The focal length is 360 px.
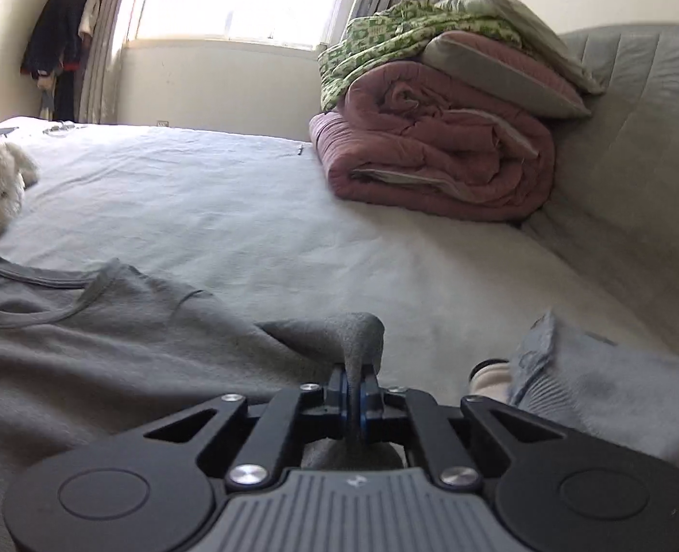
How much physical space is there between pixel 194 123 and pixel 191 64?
415mm

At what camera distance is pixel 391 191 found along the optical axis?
676mm

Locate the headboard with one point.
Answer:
(651, 158)

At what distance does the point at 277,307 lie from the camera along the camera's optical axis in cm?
31.0

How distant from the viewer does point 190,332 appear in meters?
0.202

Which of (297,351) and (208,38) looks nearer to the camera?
(297,351)

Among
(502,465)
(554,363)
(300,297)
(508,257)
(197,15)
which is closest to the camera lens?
(502,465)

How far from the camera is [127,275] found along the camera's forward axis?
246mm

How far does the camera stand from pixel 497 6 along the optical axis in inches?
21.14

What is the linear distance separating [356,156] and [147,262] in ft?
1.460

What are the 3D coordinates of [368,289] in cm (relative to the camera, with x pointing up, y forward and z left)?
(-1.3, 36.9, -3.0)

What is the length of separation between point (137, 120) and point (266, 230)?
7.381 feet

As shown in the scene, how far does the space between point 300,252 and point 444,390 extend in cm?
23.2

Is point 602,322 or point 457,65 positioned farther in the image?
point 457,65

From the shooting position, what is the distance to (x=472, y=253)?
0.530 metres

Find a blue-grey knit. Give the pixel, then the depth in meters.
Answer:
[608, 385], 0.140 meters

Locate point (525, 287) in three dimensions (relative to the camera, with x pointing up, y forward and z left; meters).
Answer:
(-0.015, 0.452, -0.257)

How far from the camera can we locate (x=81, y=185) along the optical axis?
495mm

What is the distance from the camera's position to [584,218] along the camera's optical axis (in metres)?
0.608
